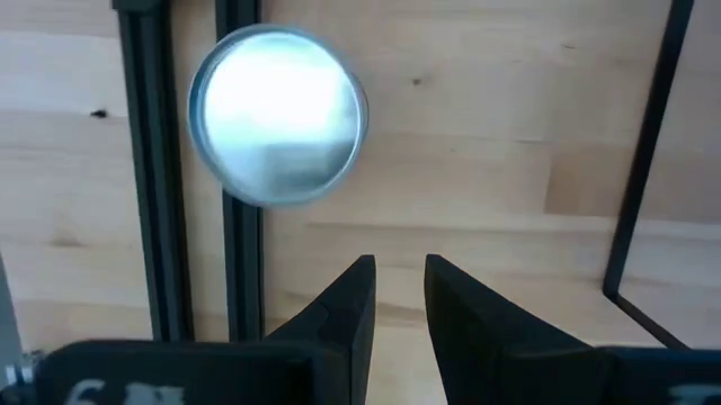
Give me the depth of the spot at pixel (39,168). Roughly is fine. 244 mm
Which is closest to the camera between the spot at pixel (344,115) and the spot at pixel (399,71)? the spot at pixel (344,115)
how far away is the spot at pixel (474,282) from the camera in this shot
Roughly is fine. 84 mm
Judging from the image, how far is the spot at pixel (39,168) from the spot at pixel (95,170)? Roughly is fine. 38 mm
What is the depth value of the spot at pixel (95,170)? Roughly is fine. 243 mm
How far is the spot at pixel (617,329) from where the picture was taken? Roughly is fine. 267 mm
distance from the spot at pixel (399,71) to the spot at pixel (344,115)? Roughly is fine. 99 mm
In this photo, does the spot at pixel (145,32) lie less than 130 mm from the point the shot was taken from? no
